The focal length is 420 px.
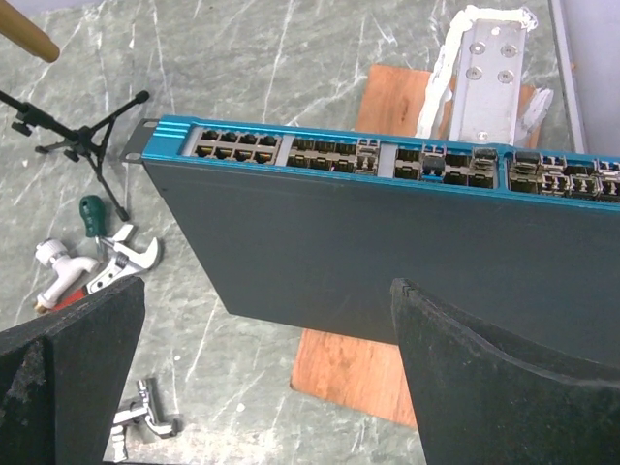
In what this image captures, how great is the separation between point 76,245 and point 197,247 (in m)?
0.33

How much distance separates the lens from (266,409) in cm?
52.8

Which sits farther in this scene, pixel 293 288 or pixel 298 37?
pixel 298 37

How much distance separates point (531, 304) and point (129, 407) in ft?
1.61

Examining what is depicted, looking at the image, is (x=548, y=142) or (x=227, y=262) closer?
(x=227, y=262)

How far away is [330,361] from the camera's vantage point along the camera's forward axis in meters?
0.52

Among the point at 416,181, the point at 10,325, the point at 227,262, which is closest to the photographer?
the point at 416,181

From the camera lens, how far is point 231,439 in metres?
0.53

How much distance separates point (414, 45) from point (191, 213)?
426 mm

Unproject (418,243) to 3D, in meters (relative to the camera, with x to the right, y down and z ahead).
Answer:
(0.076, 0.008, 0.302)

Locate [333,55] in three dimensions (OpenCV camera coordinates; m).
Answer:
(0.033, -0.251, 0.597)

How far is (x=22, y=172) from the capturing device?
0.63m

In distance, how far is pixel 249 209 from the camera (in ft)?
1.01

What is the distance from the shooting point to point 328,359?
519 mm

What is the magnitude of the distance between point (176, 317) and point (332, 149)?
15.14 inches

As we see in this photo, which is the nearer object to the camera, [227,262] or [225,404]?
[227,262]

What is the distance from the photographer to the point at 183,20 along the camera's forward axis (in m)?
0.64

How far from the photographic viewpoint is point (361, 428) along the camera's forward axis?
51.2cm

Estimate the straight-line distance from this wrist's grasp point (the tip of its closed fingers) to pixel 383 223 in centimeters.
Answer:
15.7

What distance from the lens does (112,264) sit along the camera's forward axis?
1.874ft

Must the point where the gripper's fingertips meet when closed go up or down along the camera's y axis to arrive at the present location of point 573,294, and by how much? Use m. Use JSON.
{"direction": "down", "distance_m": 0.027}

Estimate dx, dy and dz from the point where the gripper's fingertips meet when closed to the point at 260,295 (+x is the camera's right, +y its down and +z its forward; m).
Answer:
(-0.038, 0.050, 0.303)

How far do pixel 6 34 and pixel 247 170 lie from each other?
383 mm

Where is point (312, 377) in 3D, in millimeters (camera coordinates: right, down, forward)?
(2, 178, 517)

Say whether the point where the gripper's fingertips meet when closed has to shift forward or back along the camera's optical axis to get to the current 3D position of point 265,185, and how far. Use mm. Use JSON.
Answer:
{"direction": "forward", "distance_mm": 129}

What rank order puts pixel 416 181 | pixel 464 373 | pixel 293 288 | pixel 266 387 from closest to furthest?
pixel 464 373, pixel 416 181, pixel 293 288, pixel 266 387

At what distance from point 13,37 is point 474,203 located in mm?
509
